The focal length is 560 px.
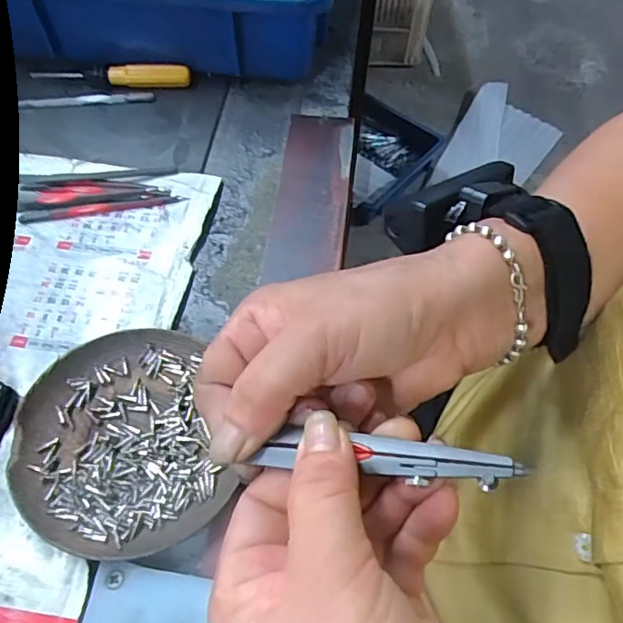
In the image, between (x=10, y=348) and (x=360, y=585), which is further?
(x=10, y=348)

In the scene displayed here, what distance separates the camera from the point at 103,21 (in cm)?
43.0

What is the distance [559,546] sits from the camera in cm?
26.6

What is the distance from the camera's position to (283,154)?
1.340 feet

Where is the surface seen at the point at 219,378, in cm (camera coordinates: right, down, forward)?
(-3.7, 2.7, 22.3)

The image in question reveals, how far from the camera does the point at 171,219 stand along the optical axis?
0.371 metres

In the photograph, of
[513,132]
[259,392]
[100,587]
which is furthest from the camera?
[513,132]

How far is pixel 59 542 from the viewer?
251 mm

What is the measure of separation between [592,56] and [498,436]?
162.4 centimetres

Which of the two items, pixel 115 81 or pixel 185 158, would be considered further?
pixel 115 81

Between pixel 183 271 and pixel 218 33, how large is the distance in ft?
0.622

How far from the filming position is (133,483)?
27.1 cm

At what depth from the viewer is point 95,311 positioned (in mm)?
334

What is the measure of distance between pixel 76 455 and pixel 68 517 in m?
0.031

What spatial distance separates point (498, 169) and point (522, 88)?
1385 mm

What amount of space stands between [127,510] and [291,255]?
0.176m

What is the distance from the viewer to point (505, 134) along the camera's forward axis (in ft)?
4.580

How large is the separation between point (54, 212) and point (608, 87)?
1.585m

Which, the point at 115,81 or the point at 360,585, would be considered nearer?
the point at 360,585

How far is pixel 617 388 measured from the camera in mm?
222

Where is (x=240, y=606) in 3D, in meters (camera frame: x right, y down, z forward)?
(-0.021, 0.088, 0.167)

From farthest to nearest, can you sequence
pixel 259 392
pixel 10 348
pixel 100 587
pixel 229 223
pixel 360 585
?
pixel 229 223, pixel 10 348, pixel 100 587, pixel 259 392, pixel 360 585

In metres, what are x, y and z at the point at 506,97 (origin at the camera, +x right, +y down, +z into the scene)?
(0.508, -0.558, 1.443)
